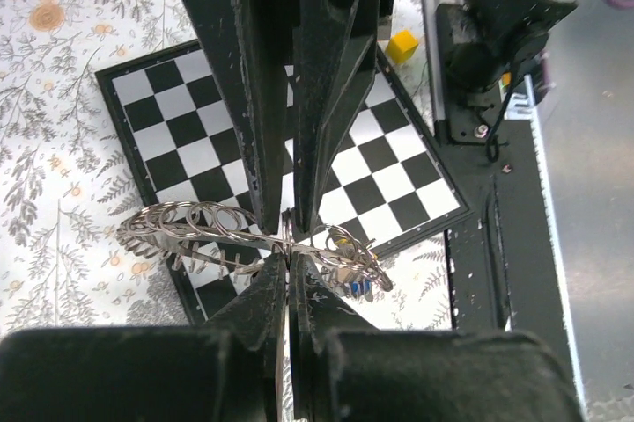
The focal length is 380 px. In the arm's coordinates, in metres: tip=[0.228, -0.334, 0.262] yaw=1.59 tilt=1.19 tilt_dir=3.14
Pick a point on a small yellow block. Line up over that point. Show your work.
Small yellow block: at (401, 46)
Going straight down, the gripper lands at: (281, 308)
Offset right in the image ≈ 0.138 m
Offset up in the image ≈ 0.304 m
Image right, in the arm's axes = (cos(yaw), sin(yaw)) = (cos(1.59), sin(1.59)) = (-0.019, 1.000)
Image up, in the arm's axes = (-sin(yaw), cos(yaw)) = (-1.000, -0.019)
Move = offset right · image right + offset up · image up = 0.138 · (-0.019, 1.000) + 0.304 · (-1.000, -0.019) = (-0.307, 0.132) m
Target = tip + move = (0.228, -0.334) + (-0.307, 0.132) = (-0.079, -0.202) m
Distance to move = √((-0.307)² + 0.132²) = 0.334 m
Lined up before the move (within 0.02 m)? 0.334 ≥ 0.02, so no
